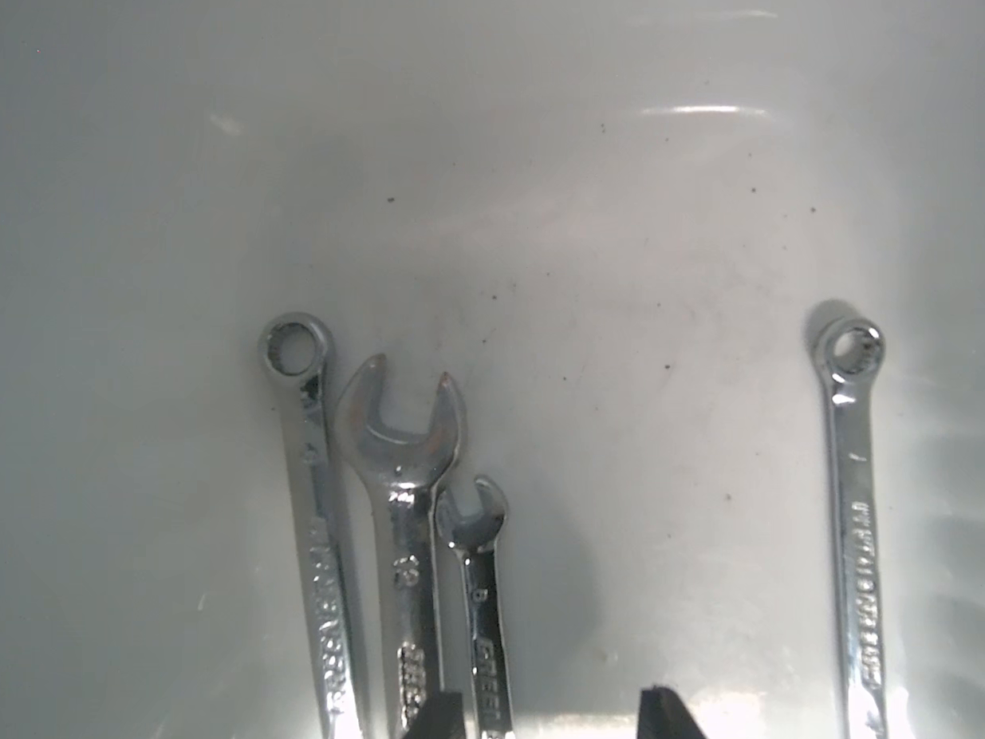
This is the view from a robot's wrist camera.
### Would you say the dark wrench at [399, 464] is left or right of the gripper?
From what I can see, left.

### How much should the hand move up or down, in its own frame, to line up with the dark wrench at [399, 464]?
It's 2.5 cm up.

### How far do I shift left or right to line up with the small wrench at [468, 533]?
Just about 1.7 cm left.

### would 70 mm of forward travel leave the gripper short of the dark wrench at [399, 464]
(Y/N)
N

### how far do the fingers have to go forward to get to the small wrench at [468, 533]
Close to 2.6 cm.

